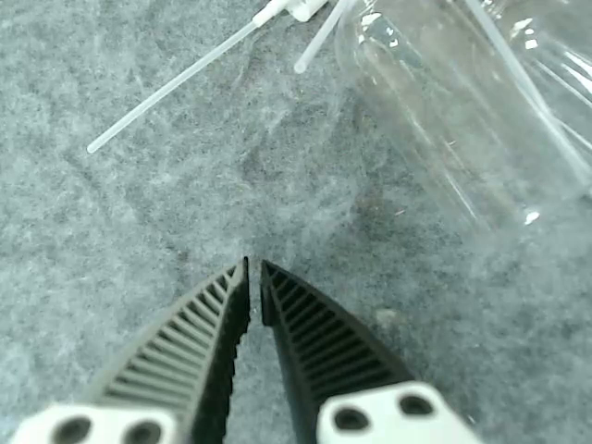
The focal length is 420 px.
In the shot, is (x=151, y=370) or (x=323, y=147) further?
(x=323, y=147)

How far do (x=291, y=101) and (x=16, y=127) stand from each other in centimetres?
10.6

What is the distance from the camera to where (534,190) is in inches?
5.61

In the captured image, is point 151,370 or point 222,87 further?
point 222,87

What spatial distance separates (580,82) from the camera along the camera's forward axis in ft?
0.488

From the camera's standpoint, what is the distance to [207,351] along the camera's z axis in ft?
0.307

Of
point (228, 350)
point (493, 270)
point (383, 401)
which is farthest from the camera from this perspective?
point (493, 270)

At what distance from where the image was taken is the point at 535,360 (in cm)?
13.2

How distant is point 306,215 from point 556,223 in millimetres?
83

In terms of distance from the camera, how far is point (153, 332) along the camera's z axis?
0.099m

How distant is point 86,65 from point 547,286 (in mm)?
184

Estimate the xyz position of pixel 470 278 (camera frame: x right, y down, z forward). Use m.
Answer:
(0.058, 0.017, 0.138)

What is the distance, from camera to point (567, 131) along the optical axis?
0.478 ft

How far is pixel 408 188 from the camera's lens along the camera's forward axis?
0.477 feet

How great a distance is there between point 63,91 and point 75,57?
0.048 feet

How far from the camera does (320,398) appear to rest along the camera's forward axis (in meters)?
0.082

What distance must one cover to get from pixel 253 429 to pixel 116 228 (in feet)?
0.272

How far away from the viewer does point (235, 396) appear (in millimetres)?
135

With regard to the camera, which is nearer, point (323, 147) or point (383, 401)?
point (383, 401)

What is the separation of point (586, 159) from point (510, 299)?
5.6cm

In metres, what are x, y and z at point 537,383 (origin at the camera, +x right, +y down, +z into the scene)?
(0.076, 0.049, 0.130)

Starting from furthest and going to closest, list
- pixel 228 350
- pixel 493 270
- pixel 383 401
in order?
pixel 493 270 > pixel 228 350 > pixel 383 401

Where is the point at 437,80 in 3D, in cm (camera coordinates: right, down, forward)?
(5.2, -5.3, 15.2)
